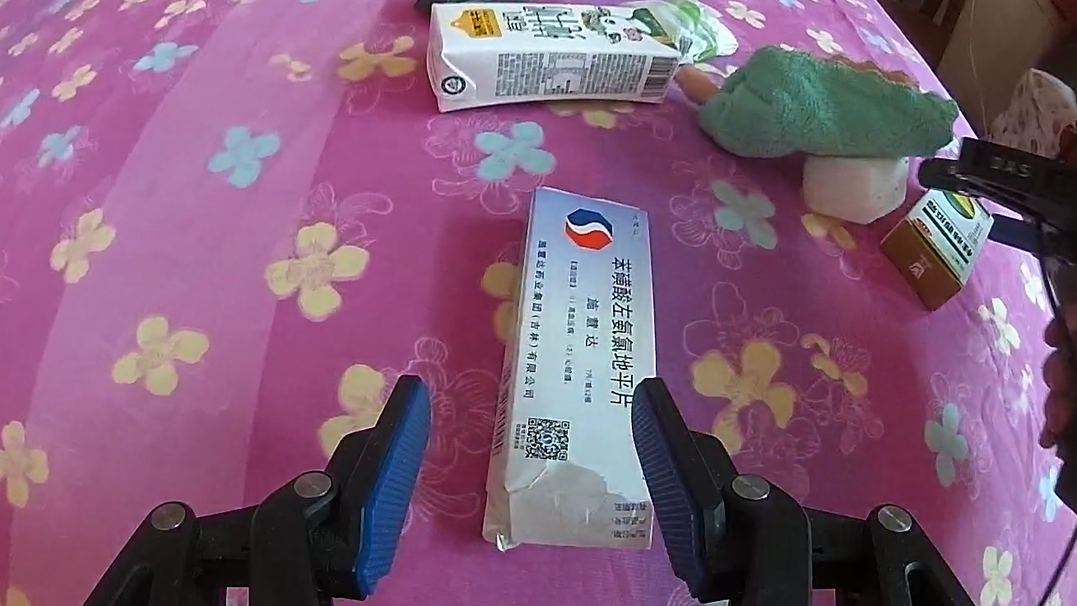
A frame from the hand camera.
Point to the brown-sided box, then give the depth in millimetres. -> (940, 242), 201mm
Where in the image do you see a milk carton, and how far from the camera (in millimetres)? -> (552, 56), 215mm
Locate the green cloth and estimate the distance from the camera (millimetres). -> (824, 107), 194mm
